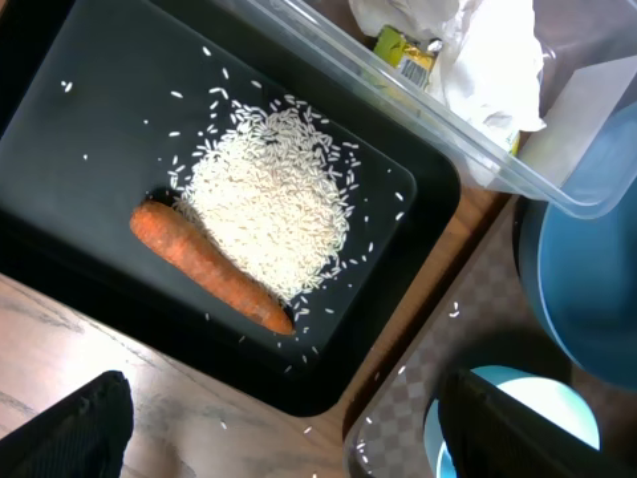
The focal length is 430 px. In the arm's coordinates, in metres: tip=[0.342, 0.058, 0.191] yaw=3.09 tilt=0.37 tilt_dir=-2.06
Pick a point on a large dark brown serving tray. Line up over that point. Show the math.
Large dark brown serving tray: at (23, 205)
Going straight down, the gripper lands at: (234, 255)
Error right in the image: about -0.130 m
Error up in the image: about 0.032 m
Image right, in the arm's axes = (cos(yaw), sin(yaw)) = (cos(3.09), sin(3.09)) = (-0.999, 0.052)
Image up, in the arm's axes = (-sin(yaw), cos(yaw)) = (-0.052, -0.999)
Move = error right * image right + error up * image up = -0.130 * (-0.999, 0.052) + 0.032 * (-0.052, -0.999) = (0.128, -0.039) m
Goal = tip + move = (0.342, 0.058) + (0.128, -0.039) = (0.470, 0.019) m
Distance to move = sqrt(0.128^2 + (-0.039)^2) = 0.134 m
Lined up before the move (within 0.02 m)? 0.134 >= 0.02, so no
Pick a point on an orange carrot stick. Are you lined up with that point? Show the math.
Orange carrot stick: at (162, 230)
Going straight down, the gripper lands at: (234, 255)
Error right in the image: about -0.042 m
Error up in the image: about 0.019 m
Image right, in the arm's axes = (cos(yaw), sin(yaw)) = (cos(3.09), sin(3.09)) = (-0.999, 0.052)
Image up, in the arm's axes = (-sin(yaw), cos(yaw)) = (-0.052, -0.999)
Move = error right * image right + error up * image up = -0.042 * (-0.999, 0.052) + 0.019 * (-0.052, -0.999) = (0.041, -0.021) m
Goal = tip + move = (0.342, 0.058) + (0.041, -0.021) = (0.383, 0.037) m
Distance to move = sqrt(0.041^2 + (-0.021)^2) = 0.046 m
Lined up (within 0.02 m)? 0.046 >= 0.02, so no
